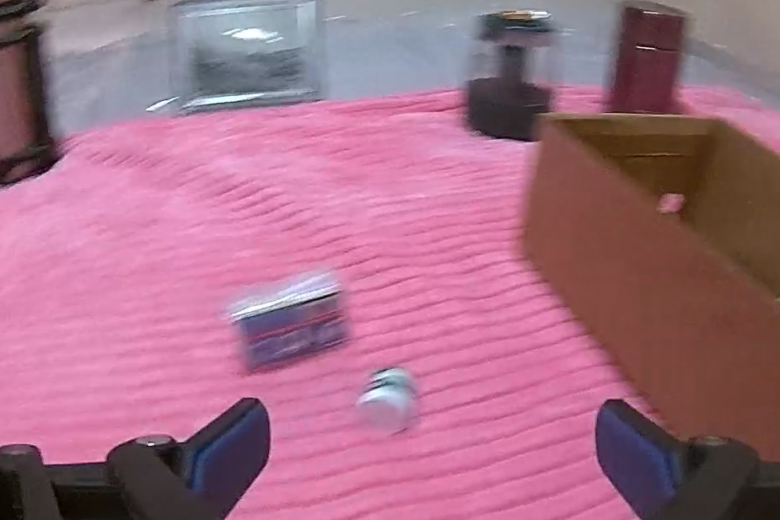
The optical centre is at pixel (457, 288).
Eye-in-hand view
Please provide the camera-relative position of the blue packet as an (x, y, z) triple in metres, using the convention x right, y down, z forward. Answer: (-0.097, 0.046, 0.424)
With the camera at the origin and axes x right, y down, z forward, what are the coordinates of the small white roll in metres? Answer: (-0.027, 0.090, 0.383)
